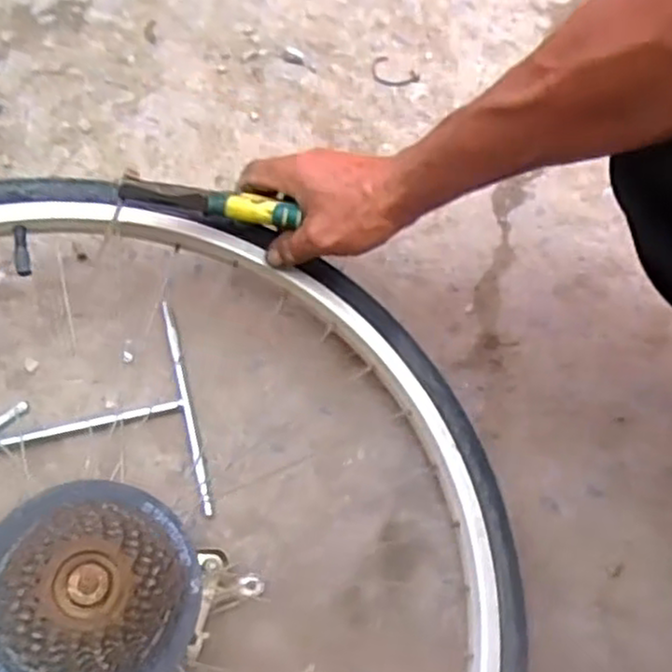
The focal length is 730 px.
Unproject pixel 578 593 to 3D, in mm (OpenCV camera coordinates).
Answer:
(182, 194, 548)

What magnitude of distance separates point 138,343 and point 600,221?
0.44m

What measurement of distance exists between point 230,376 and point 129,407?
0.279 feet

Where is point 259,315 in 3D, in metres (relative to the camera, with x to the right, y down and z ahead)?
(-0.068, -0.019, 0.647)

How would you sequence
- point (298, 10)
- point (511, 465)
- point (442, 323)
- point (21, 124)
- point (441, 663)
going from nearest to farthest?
1. point (441, 663)
2. point (511, 465)
3. point (442, 323)
4. point (21, 124)
5. point (298, 10)

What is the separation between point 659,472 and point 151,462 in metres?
0.41

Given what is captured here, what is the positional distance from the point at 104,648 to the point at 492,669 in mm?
255

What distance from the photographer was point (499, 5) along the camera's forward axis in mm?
825

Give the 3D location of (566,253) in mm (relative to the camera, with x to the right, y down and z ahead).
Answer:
(215, -77, 681)

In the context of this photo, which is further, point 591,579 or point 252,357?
point 252,357

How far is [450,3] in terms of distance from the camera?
2.705 feet

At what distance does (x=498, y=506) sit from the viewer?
539mm

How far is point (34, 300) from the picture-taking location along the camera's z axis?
2.086ft

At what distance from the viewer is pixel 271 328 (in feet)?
2.10

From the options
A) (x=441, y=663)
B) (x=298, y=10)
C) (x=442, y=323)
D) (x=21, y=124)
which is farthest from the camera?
(x=298, y=10)

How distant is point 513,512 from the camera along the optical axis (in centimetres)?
57.3

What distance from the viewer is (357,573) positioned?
536mm

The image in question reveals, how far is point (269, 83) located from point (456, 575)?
0.51 metres

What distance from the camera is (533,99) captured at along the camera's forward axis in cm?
41.1

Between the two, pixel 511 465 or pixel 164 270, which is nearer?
pixel 511 465

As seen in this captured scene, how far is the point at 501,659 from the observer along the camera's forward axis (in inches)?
19.38

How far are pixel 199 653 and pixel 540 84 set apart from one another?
427 millimetres

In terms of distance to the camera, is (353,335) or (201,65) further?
(201,65)
